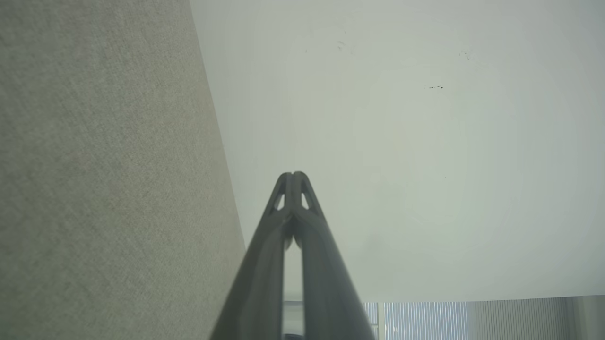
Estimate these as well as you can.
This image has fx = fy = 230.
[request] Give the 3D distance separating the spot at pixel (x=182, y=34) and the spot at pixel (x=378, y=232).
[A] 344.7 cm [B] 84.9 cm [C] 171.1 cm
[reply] B
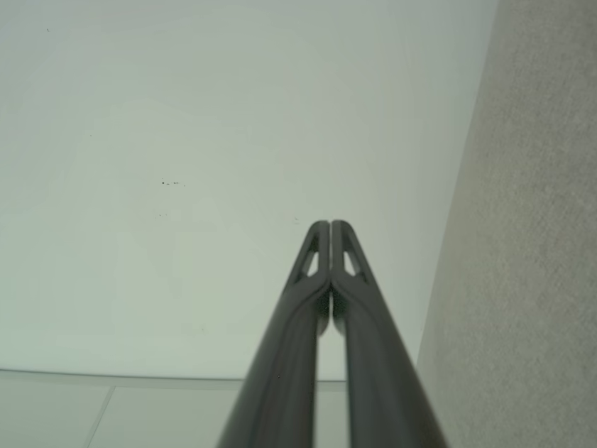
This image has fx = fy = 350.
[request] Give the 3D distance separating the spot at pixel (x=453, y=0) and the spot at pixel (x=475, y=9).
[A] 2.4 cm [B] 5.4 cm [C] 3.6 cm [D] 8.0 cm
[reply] C
